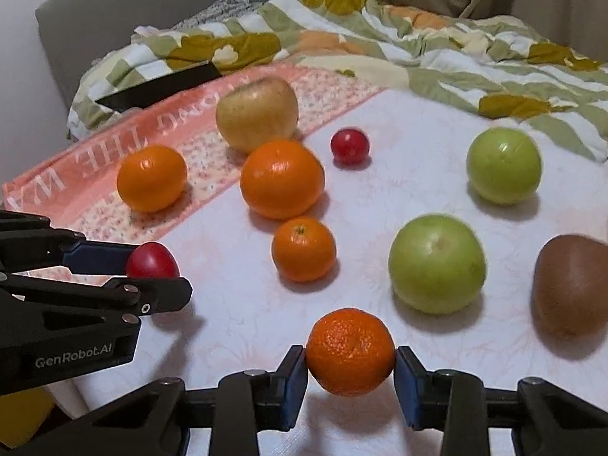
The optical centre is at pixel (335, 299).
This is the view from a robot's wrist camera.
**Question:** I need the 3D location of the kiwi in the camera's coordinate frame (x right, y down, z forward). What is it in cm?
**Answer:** 11.8, 0.8, 17.7

